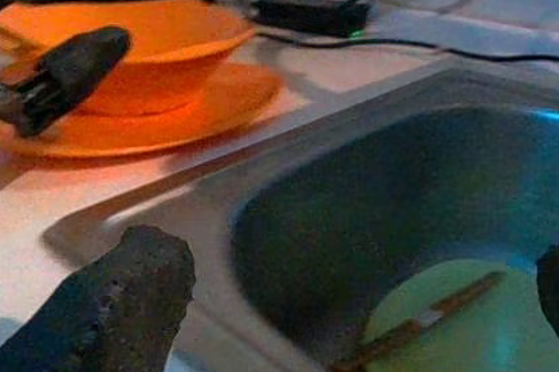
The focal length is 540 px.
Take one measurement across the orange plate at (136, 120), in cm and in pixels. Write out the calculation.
Actual size ≈ 19.5 cm
Endpoints: (15, 151), (280, 85)
Apparent size = √((280 - 15)² + (151 - 85)²) = 273 px
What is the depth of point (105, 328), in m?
0.07
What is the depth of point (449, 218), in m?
0.49
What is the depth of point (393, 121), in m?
0.43
